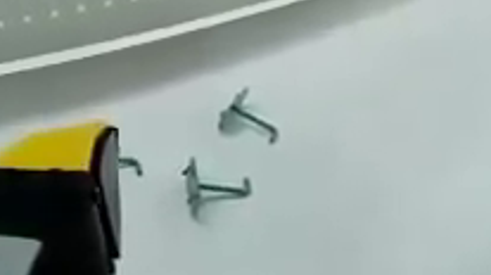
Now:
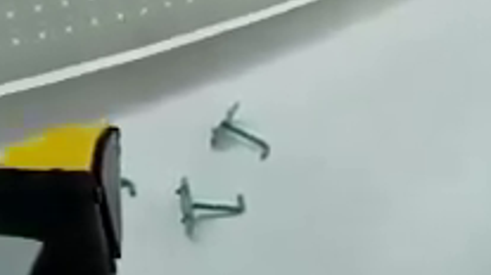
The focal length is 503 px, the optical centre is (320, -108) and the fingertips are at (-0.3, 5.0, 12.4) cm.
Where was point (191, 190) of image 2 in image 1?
[198, 170]
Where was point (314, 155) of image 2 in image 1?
[322, 145]
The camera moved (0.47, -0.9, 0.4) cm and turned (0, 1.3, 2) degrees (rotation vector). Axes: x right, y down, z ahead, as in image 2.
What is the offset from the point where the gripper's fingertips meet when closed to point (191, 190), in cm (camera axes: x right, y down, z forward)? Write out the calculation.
Match in image 1: (198, 170)
Lens distortion: too large to triangulate
Depth ≈ 29.3 cm
Right of the camera ≈ -8.8 cm
Down from the camera ≈ 20.4 cm
From the fingertips = (right, down, depth) − fingertips = (-8.8, 20.4, 29.3) − (-0.3, 5.0, 12.4) = (-8.5, 15.4, 16.9) cm
Between the fingers? no
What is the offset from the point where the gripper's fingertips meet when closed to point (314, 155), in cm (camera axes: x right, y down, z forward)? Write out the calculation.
Match in image 1: (322, 145)
Lens distortion: too large to triangulate
Depth ≈ 34.1 cm
Right of the camera ≈ -0.5 cm
Down from the camera ≈ 19.7 cm
From the fingertips = (right, down, depth) − fingertips = (-0.5, 19.7, 34.1) − (-0.3, 5.0, 12.4) = (-0.2, 14.7, 21.7) cm
Between the fingers? no
